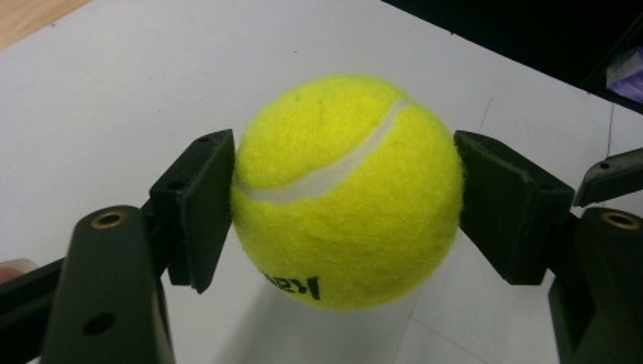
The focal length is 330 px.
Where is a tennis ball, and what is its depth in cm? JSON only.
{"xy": [346, 190], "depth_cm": 6.3}
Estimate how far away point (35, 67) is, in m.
0.21
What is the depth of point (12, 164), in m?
0.18
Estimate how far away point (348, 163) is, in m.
0.06
